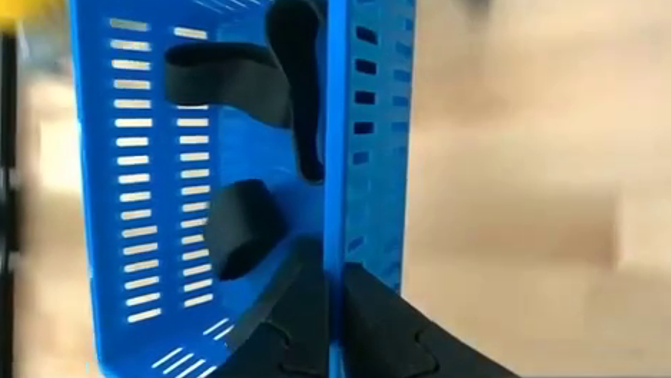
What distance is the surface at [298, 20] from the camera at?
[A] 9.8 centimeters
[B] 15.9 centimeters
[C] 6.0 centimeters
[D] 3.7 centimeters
[B] 15.9 centimeters
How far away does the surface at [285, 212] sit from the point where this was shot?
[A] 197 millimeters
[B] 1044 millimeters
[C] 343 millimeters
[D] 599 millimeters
[A] 197 millimeters
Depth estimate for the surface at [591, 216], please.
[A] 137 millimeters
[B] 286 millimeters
[B] 286 millimeters
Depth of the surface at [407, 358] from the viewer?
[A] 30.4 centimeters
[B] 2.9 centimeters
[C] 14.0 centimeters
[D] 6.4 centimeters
[D] 6.4 centimeters
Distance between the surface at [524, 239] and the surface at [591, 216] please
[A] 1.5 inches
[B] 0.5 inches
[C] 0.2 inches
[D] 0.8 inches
[A] 1.5 inches
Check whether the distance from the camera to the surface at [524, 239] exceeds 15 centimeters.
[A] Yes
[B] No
[A] Yes
